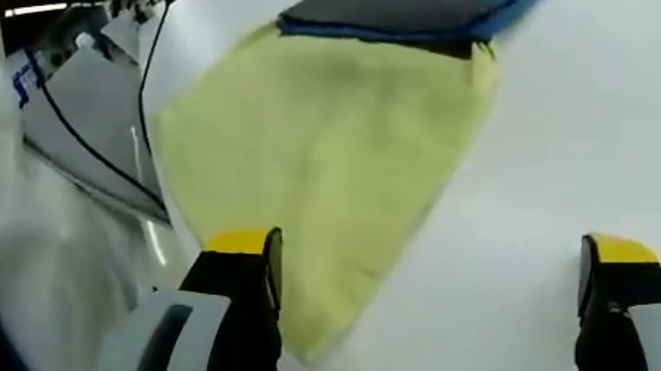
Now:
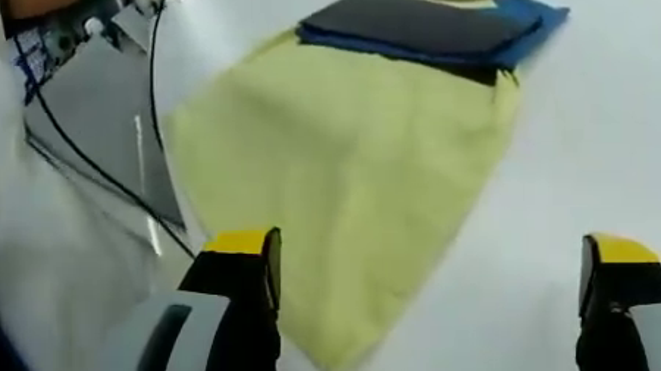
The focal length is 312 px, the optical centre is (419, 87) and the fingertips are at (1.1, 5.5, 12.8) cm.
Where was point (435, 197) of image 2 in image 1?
[410, 173]
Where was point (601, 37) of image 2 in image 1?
[583, 12]
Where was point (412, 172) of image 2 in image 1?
[386, 150]
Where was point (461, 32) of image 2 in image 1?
[438, 11]
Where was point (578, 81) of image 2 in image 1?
[557, 51]
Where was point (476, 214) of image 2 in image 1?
[453, 187]
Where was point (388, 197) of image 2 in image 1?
[362, 176]
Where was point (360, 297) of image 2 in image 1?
[332, 278]
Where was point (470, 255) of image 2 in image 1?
[448, 232]
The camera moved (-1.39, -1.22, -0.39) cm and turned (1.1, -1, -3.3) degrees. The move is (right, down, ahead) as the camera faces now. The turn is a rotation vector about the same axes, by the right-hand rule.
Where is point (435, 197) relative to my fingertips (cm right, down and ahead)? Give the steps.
In image 1: (410, 173)
Lens distortion: small
Without the rotation = (410, 173) rotated by (-1.1, 1, 3.3) degrees = (410, 179)
Shift in x = 410 - 435 = -25 px
Pixels from centre = 410 - 419 = -9 px
Depth = (focal length × move right - pixels from centre × move ahead) / shift = (312 × (-1.39) - (-9) × (-0.39)) / (-25) = (-433.68 - 3.51) / (-25) = -437.19 / (-25) = 17.5 cm
Right of the camera ≈ 0.9 cm
Down from the camera ≈ 6.5 cm
From the fingertips = (right, down, depth) - fingertips = (0.9, 6.5, 17.5) - (1.1, 5.5, 12.8) = (-0.2, 1.0, 4.7) cm
Between the fingers? no
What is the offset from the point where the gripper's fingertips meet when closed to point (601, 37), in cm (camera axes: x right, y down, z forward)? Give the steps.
In image 1: (583, 12)
Lens distortion: too large to triangulate
Estimated depth ≈ 27.4 cm
Right of the camera ≈ 18.3 cm
Down from the camera ≈ -5.0 cm
From the fingertips = (right, down, depth) - fingertips = (18.3, -5.0, 27.4) - (1.1, 5.5, 12.8) = (17.2, -10.5, 14.6) cm
Between the fingers? no
